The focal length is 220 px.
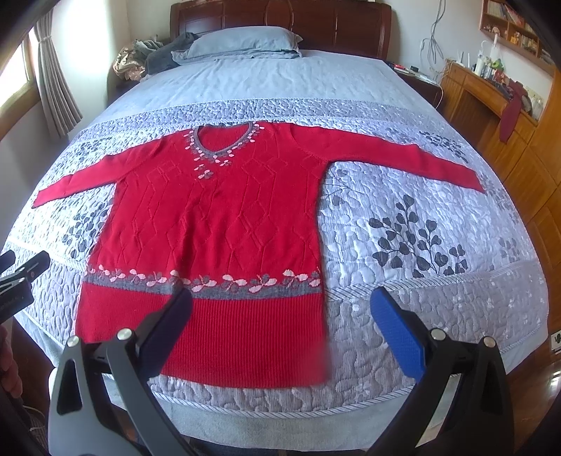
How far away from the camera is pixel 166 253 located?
0.950ft

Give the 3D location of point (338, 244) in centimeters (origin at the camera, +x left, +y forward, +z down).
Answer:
(-8.3, 30.2, 2.0)

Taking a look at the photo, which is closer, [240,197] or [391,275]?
[391,275]

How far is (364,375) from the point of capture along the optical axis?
0.652 feet

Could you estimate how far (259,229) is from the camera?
0.318m

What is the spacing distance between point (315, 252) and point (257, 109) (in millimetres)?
528

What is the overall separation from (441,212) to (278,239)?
31.8 cm

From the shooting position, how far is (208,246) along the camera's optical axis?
30.3cm

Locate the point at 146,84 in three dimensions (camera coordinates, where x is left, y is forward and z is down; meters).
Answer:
(0.807, 0.871, -0.879)

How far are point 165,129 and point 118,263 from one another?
47.2cm

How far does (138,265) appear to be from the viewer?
10.81 inches

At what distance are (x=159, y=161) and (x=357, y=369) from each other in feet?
1.855

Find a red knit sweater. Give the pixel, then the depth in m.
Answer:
[217, 224], 0.328 m

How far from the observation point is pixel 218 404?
182 millimetres

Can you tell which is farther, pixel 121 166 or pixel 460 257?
pixel 121 166

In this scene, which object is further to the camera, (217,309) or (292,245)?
(292,245)

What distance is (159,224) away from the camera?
324 millimetres

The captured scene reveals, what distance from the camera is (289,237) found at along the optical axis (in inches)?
12.16
